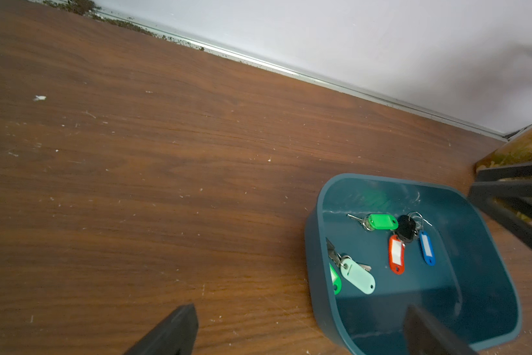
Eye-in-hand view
lateral correction for the blue tag @ (426, 242):
Right
lateral correction for the red tag @ (396, 244):
Right
the blue tag @ (426, 242) distance along gripper axis:
0.18 metres
